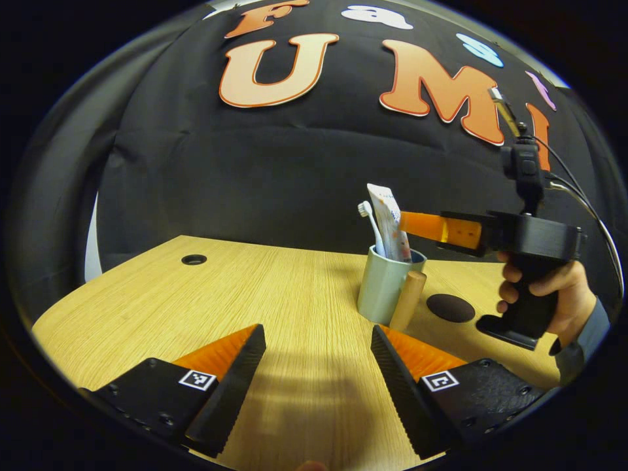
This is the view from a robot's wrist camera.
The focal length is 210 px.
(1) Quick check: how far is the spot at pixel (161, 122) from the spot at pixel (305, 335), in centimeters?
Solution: 63.7 cm
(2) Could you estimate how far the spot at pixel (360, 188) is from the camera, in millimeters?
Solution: 459 mm
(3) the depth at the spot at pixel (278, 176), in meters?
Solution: 0.457 m
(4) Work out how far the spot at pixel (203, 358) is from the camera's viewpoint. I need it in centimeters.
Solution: 8.6 cm
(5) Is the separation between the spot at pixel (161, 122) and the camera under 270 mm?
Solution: Nope
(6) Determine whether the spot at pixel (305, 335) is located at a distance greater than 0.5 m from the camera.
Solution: Nope
